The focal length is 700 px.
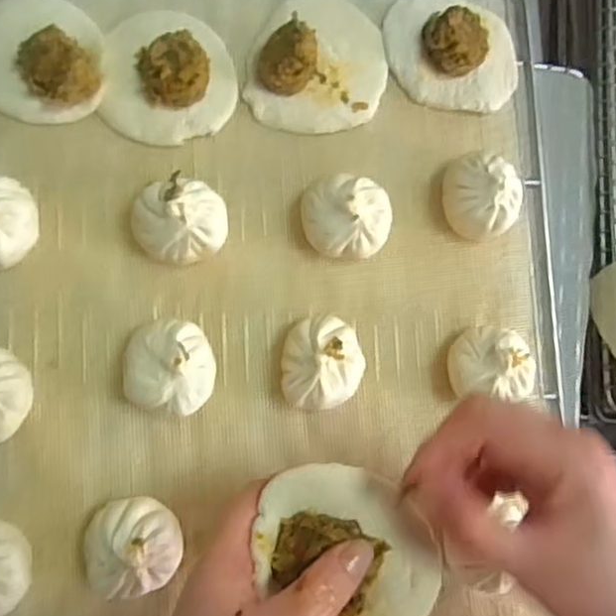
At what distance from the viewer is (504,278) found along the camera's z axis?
475mm

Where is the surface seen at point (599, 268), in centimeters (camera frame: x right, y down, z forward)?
(21.0, -2.9, 49.6)

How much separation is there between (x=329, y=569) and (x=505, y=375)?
0.583ft

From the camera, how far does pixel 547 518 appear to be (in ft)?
0.930

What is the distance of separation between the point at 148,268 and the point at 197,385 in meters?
0.087

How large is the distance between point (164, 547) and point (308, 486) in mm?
119

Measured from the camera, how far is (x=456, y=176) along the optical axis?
1.455 feet

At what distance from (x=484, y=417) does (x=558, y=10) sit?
0.407 meters

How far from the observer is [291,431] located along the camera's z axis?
44.8cm

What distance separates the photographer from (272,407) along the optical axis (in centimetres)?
44.9

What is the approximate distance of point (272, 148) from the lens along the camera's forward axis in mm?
463

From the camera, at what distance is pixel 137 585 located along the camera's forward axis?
1.294ft

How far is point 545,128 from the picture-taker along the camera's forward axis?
49.7 centimetres

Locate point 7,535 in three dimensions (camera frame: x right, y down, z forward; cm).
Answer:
(-16.6, 12.6, 40.4)

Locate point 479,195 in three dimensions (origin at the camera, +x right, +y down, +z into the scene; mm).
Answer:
(108, -71, 434)

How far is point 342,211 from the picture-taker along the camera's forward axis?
1.382 ft

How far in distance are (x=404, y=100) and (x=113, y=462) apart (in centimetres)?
30.1
